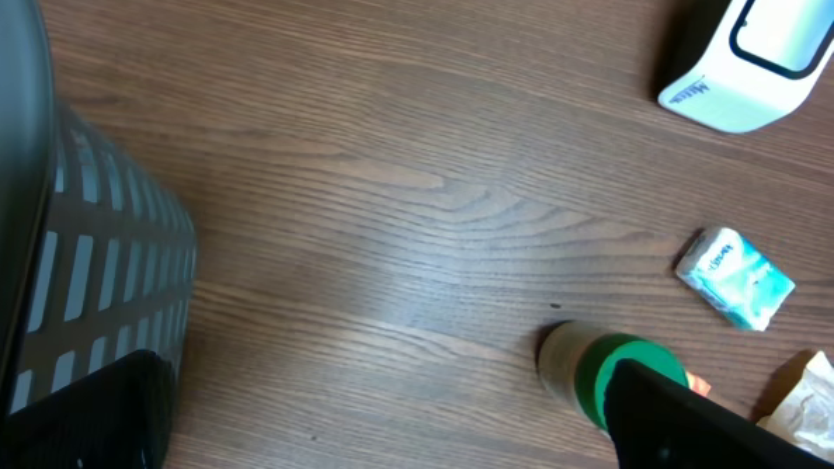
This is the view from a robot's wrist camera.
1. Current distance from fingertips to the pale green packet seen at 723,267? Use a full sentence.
Right now, the pale green packet seen at 723,267 is 15.0 in from the gripper tips.
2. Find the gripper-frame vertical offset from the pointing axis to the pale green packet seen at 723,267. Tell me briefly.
The gripper should go 4.9 in down.
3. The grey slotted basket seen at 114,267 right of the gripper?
Nope.
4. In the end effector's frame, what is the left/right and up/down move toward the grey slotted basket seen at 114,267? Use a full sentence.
It's 4.2 in to the left and 0.9 in down in the gripper's frame.
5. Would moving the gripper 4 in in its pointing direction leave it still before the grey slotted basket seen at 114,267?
Nope.
